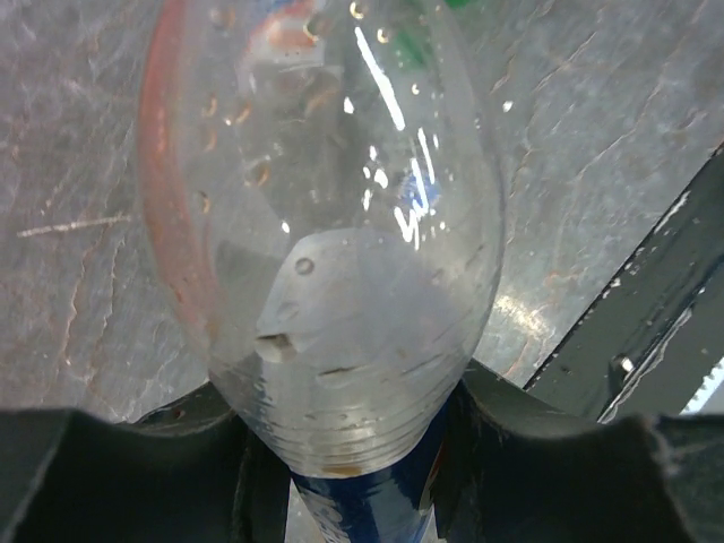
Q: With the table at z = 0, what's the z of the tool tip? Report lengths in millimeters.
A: About 162 mm
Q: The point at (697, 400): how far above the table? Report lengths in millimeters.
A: About 0 mm
